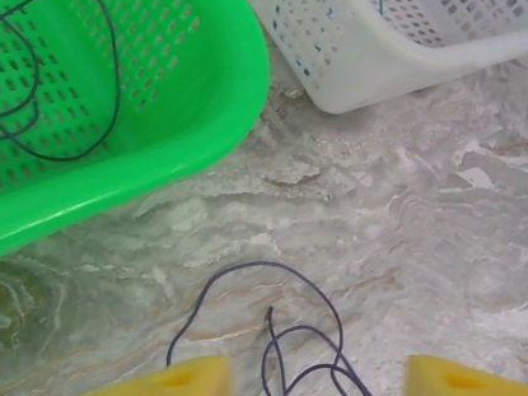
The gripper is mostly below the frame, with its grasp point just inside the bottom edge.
Operator: How much does the wrist need to advance for the fingertips to be even with the green basket at (195, 73)?
(a) 0.156 m
(b) 0.093 m
Robot: a
Operator: How much does the wrist need to advance for the fingertips to be even with the white basket at (505, 0)?
(a) 0.816 m
(b) 0.562 m
(c) 0.387 m
Robot: c
Operator: In which direction and by how much should the end effector translate sideways to align with the white basket at (505, 0)?
(a) right by 0.161 m
(b) left by 0.161 m
Robot: a
Operator: Would the tool's pointing direction hit within 0.04 m of the green basket at (195, 73)?
(a) No
(b) Yes
Robot: a
Operator: Tell me whether the white basket at (505, 0) is above or below the gripper axis in the wrist view, and how far.
(a) up by 0.039 m
(b) down by 0.039 m
Robot: a
